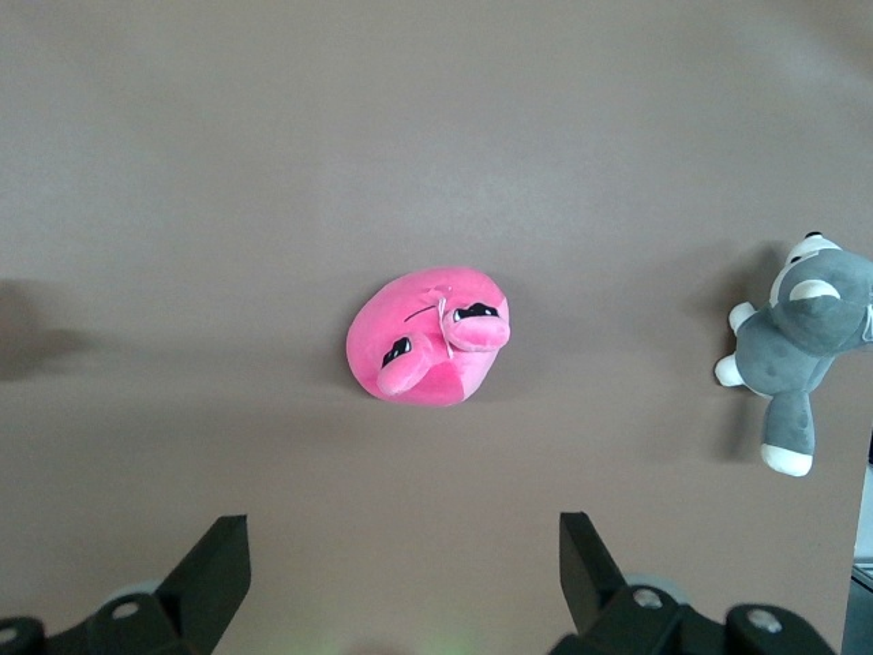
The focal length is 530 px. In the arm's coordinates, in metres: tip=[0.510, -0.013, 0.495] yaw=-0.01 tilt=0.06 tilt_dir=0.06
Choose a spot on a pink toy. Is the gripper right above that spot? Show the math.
Pink toy: pixel (426, 340)
Going straight down, the gripper lands at: (404, 355)
Offset right in the image ≈ 0.020 m
Offset up in the image ≈ 0.013 m
Image right, in the arm's axes = (cos(yaw), sin(yaw)) = (cos(-0.01), sin(-0.01)) = (1.000, -0.010)
Image up, in the arm's axes = (-sin(yaw), cos(yaw)) = (0.010, 1.000)
Move = offset right × image right + offset up × image up = 0.020 × (1.000, -0.010) + 0.013 × (0.010, 1.000) = (0.020, 0.013) m
Target = tip + move = (0.510, -0.013) + (0.020, 0.013) = (0.530, 0.000) m
Distance to move = √(0.020² + 0.013²) = 0.024 m
Lined up (within 0.02 m)? 0.024 ≥ 0.02, so no
